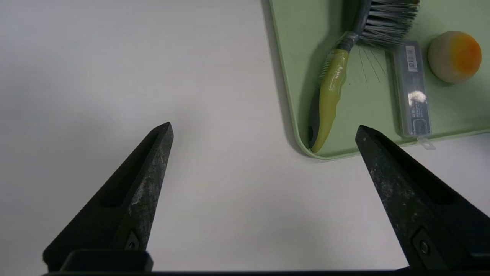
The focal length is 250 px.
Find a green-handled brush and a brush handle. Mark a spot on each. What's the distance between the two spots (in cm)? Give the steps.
Green-handled brush: at (385, 16), depth ≈ 28.1 cm
Brush handle: at (322, 110), depth ≈ 26.4 cm
Difference across the image ≈ 13.5 cm
Depth difference = 28.1 - 26.4 = 1.7 cm
Straight-line distance = √(difference across the image² + depth difference²) = √(13.5² + 1.7²) = 13.6 cm
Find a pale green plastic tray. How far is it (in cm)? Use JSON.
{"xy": [308, 19], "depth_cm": 30.7}
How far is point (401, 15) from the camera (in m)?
0.283
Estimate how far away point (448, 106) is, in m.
0.330
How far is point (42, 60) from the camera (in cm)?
24.6
